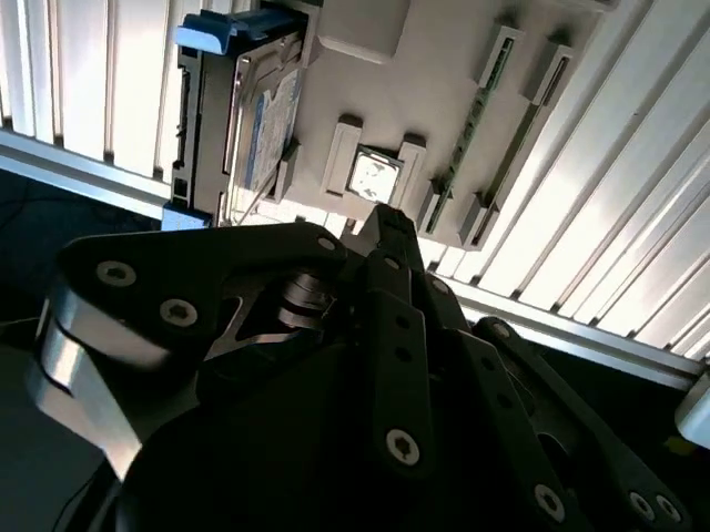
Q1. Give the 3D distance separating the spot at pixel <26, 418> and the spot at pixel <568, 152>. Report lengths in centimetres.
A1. 177 cm

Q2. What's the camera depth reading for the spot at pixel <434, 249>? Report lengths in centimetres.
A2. 37 cm

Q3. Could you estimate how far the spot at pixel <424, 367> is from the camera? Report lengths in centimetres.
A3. 8 cm

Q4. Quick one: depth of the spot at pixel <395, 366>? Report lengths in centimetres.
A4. 8 cm

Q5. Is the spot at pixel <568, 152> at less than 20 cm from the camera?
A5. no

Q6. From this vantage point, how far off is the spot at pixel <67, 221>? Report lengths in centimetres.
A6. 134 cm

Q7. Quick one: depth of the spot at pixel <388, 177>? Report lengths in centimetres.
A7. 32 cm

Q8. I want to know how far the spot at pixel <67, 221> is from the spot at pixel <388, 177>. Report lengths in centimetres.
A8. 137 cm

